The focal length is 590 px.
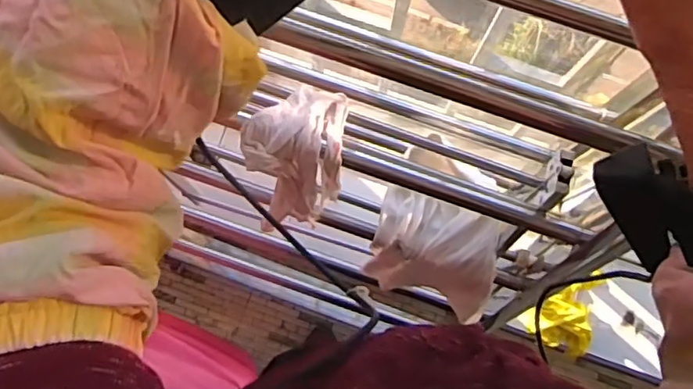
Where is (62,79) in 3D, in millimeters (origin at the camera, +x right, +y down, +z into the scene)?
(-102, -41, 212)

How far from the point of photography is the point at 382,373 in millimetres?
293

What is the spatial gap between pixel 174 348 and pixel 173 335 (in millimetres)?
88

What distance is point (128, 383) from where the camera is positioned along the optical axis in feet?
0.717

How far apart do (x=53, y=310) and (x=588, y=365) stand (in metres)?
1.253

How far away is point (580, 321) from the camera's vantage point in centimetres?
115.2

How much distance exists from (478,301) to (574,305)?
0.607m

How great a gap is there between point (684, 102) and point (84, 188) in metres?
0.261

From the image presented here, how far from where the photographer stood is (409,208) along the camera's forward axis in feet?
2.099

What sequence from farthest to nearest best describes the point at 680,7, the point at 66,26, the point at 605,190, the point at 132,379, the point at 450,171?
1. the point at 450,171
2. the point at 605,190
3. the point at 680,7
4. the point at 132,379
5. the point at 66,26

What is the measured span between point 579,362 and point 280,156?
1.010m

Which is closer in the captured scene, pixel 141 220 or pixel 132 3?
pixel 132 3

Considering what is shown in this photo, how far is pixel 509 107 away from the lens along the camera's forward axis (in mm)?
413

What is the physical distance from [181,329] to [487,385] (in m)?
0.991

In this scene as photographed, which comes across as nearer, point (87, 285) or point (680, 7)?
point (87, 285)

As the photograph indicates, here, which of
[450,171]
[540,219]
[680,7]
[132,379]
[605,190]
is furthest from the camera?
[450,171]

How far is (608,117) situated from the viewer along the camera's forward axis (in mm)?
541

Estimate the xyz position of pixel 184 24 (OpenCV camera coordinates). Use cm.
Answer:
(-5.8, -6.1, 21.1)

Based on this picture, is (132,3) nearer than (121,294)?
Yes

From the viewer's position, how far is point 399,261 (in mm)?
655

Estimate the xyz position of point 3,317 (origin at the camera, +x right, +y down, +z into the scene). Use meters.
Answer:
(-0.120, 0.043, 0.206)

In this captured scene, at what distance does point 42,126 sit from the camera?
0.212m

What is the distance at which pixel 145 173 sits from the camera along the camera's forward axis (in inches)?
10.01
